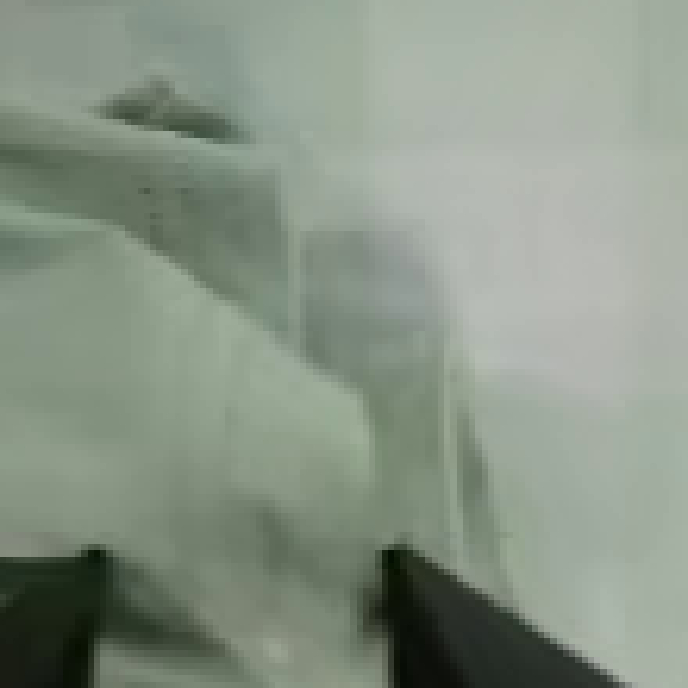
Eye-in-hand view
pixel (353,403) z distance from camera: 23.8 cm.
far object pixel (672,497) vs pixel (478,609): Pixel (672,497).
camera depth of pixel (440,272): 23.8 cm.
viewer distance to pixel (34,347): 24.5 cm.
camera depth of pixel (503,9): 22.8 cm.
